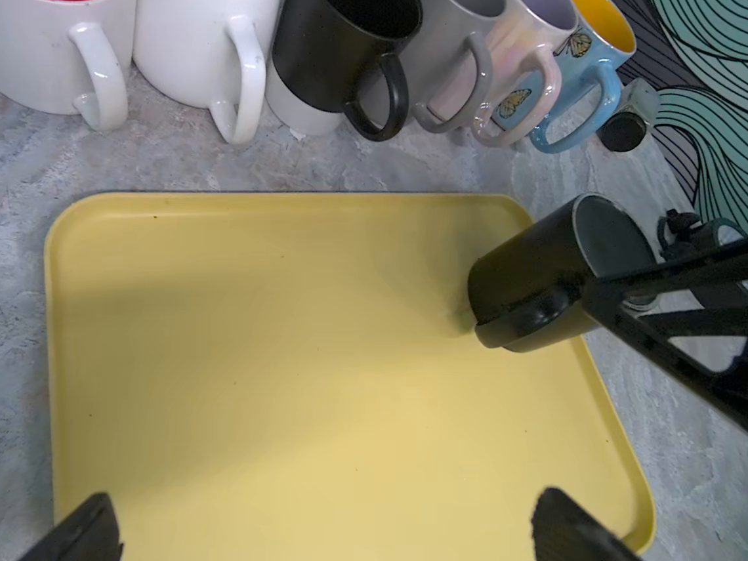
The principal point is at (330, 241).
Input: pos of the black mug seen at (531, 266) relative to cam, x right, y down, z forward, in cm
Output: 14.2, 0.6, 30.3
